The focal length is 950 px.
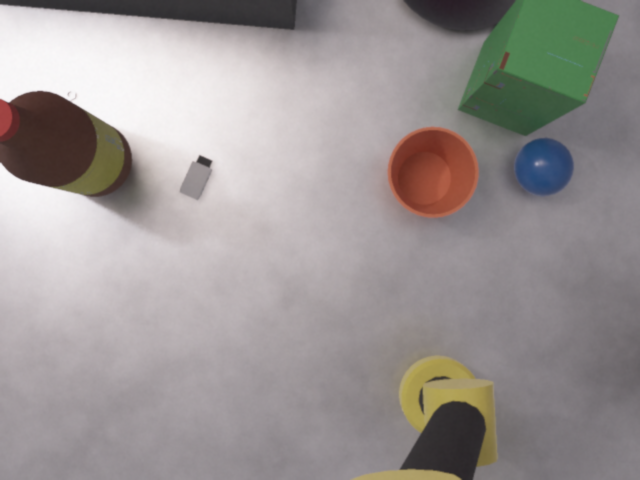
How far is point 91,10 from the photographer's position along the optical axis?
94.4 centimetres

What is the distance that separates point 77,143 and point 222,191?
0.219 meters

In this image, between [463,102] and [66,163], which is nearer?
[66,163]

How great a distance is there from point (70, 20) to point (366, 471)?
1.770 ft

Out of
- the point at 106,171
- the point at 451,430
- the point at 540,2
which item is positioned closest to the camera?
the point at 451,430

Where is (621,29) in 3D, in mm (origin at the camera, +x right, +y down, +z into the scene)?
(302, -211, 954)

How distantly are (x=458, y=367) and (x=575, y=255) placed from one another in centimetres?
16.6

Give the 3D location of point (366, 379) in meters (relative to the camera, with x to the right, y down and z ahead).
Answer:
(0.046, 0.139, 0.950)

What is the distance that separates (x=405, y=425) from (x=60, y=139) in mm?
443

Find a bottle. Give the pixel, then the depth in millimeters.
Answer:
[61,145], 740 millimeters

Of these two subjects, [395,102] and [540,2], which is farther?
[395,102]

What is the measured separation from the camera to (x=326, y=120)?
3.126ft

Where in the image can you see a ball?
(544, 167)

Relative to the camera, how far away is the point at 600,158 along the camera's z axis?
95.2cm

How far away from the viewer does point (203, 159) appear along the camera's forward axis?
94.6 centimetres

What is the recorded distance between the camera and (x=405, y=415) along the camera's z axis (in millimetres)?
918

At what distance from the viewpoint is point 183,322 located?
0.951m

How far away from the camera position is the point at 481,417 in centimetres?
75.8

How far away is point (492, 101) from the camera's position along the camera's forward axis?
2.804 ft
